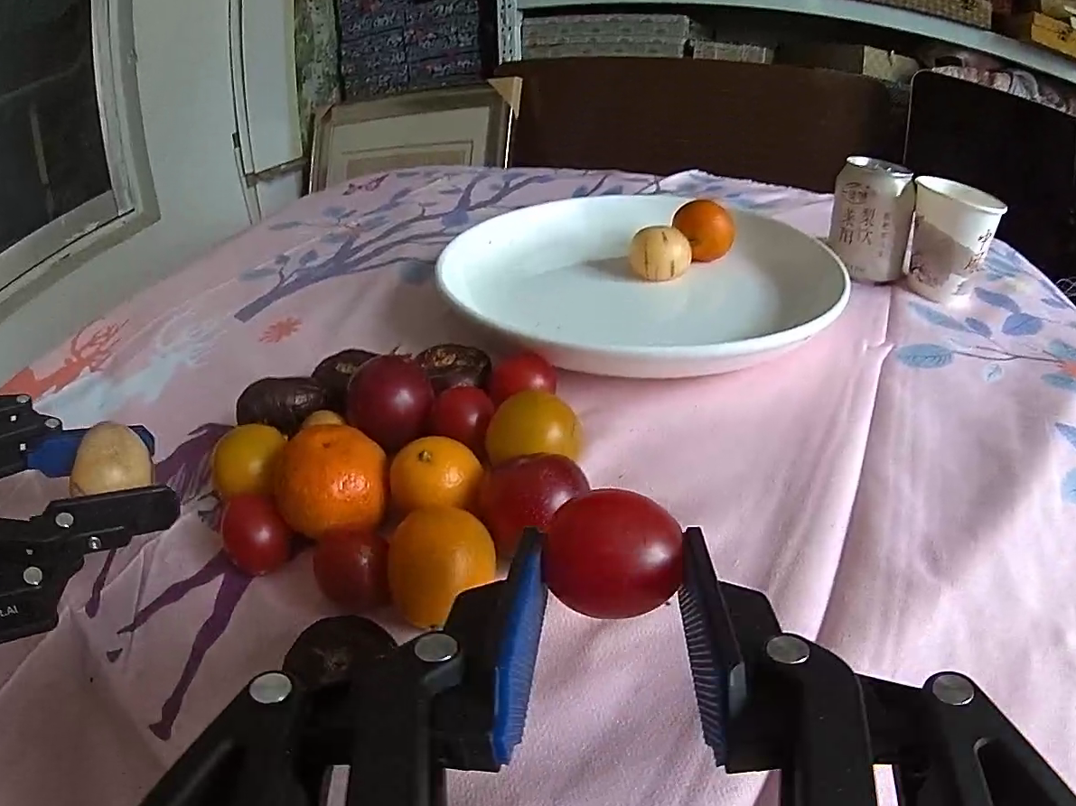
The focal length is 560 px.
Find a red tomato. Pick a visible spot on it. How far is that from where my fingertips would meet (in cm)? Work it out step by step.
Where the fingertips would meet: pixel (618, 558), depth ≈ 12.9 cm
Red tomato: pixel (612, 548), depth ≈ 10.5 cm
Forward = object depth − fingertip depth = 10.5 − 12.9 = -2.4 cm
Right of the fingertips ≈ -0.1 cm
Down from the fingertips ≈ -0.9 cm
Straight-line distance = √(forward² + right² + down²) = √((-2.4)² + (-0.1)² + (-0.9)²) = 2.6 cm
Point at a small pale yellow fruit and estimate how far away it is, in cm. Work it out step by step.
Position in the image: (657, 251)
Edges: (629, 253), (691, 253)
Size in pixels = 691 − 629 = 62 px
True size ≈ 4.1 cm
Distance from the camera = focal length × true size ÷ size in pixels = 560 × 4.1 ÷ 62 = 37.0 cm
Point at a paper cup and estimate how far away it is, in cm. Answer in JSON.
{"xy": [953, 226], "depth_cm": 32.5}
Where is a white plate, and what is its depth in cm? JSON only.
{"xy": [547, 275], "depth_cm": 37.7}
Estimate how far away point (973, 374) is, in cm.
27.8
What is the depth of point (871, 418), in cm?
25.3
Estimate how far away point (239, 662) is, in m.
0.145
